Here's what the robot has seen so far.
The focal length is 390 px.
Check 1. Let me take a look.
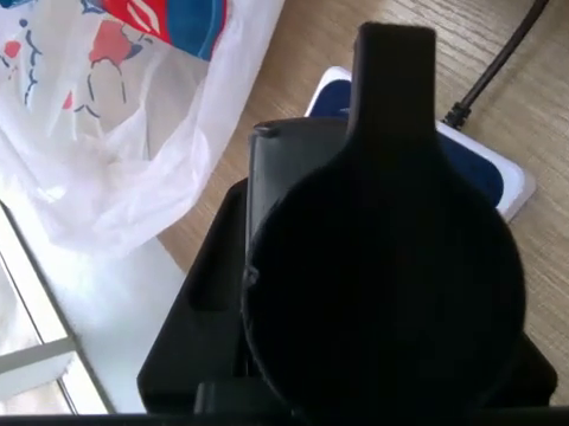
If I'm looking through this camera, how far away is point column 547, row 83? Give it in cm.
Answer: 16.0
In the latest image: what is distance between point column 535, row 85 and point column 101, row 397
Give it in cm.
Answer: 184.8
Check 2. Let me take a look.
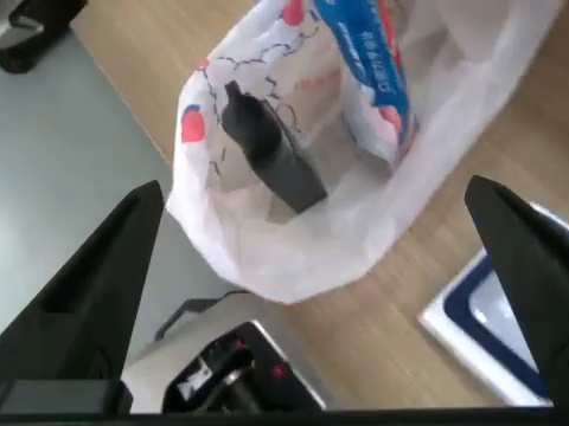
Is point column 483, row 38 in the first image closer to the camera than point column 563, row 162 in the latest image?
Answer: Yes
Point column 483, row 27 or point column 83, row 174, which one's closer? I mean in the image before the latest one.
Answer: point column 483, row 27
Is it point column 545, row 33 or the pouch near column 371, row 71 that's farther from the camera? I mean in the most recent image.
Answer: point column 545, row 33
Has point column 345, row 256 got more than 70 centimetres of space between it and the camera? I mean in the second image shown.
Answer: No
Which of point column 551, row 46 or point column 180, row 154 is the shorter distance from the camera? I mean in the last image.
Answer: point column 180, row 154
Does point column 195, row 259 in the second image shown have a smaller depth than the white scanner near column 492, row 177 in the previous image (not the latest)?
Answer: No
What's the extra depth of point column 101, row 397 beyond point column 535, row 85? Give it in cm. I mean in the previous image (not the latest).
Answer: 141.8
